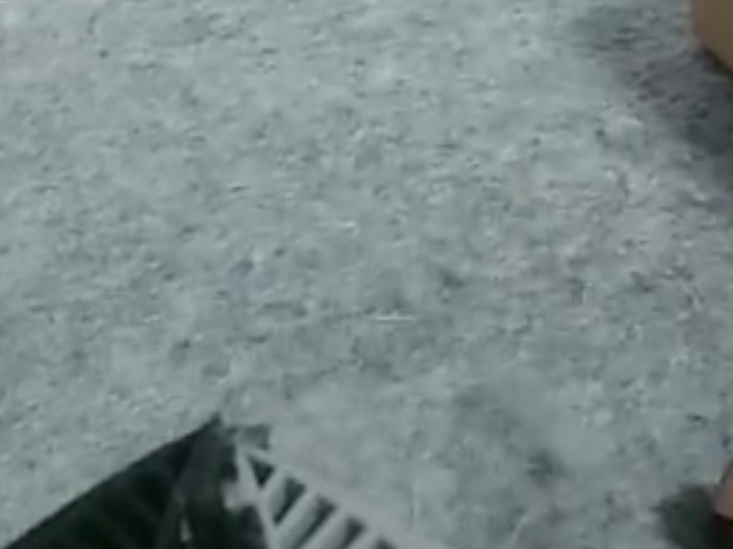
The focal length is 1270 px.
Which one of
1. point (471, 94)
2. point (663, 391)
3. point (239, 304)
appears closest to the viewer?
point (663, 391)

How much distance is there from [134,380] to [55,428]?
0.81 inches

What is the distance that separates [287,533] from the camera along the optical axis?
0.12 m

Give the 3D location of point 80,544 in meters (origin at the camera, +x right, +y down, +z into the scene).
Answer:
(-0.025, 0.024, 0.110)

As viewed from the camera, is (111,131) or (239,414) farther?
(111,131)

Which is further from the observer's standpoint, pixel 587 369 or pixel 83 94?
pixel 83 94

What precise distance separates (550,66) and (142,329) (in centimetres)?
13.5

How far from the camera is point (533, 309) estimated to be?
0.921 feet

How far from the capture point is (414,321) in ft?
0.94

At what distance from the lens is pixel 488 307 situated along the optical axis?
0.932 feet

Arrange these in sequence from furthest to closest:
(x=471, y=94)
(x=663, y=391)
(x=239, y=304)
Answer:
(x=471, y=94)
(x=239, y=304)
(x=663, y=391)

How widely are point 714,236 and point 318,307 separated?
3.54 inches

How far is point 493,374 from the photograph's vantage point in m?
0.27

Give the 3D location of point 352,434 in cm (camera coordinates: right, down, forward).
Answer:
(-0.3, 3.3, 26.2)

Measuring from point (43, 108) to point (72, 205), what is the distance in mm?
54

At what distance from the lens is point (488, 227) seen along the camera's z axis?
1.001 ft

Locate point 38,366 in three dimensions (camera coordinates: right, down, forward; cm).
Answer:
(-7.7, 2.2, 29.7)

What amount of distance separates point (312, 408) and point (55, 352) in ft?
0.23

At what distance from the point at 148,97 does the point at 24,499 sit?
151mm

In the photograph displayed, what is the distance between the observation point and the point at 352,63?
372mm

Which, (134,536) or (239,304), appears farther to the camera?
(239,304)

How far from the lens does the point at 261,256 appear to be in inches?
12.30

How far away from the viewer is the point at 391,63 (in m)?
0.37
